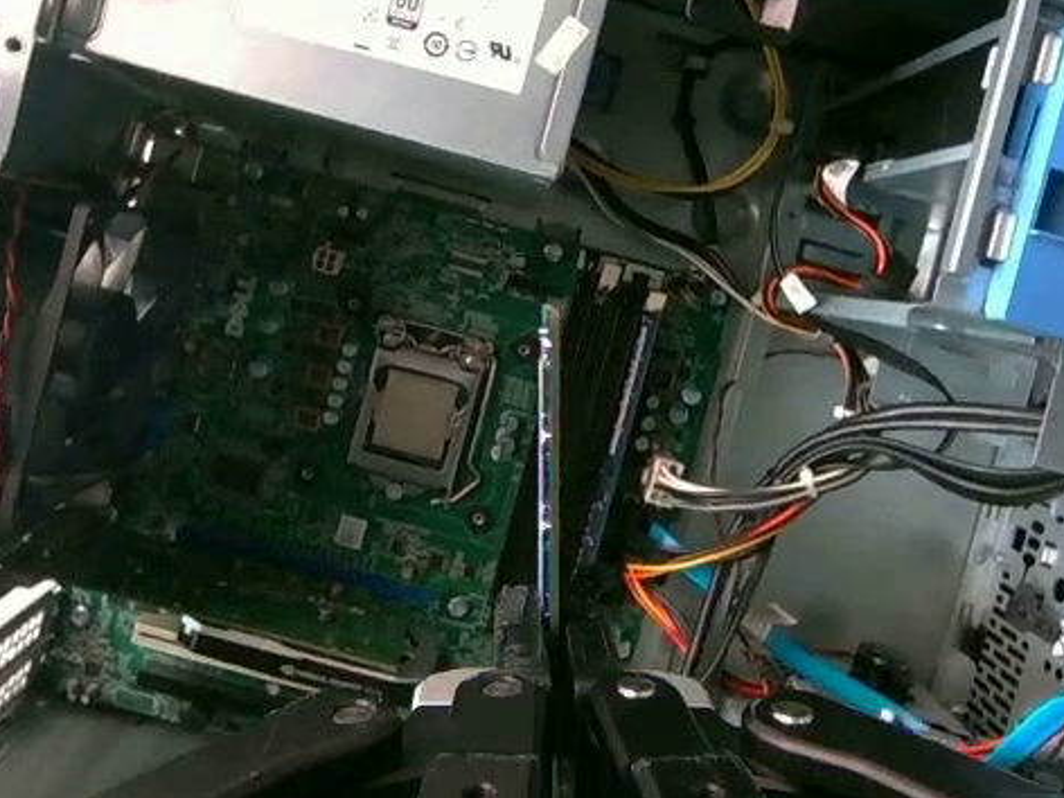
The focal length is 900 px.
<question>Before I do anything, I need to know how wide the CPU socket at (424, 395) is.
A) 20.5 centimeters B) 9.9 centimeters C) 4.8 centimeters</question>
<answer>C)</answer>
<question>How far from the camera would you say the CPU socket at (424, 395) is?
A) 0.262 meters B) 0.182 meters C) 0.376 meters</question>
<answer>C)</answer>
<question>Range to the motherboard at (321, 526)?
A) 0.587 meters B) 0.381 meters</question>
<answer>B)</answer>
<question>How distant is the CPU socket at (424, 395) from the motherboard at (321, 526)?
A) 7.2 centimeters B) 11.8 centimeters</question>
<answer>A)</answer>
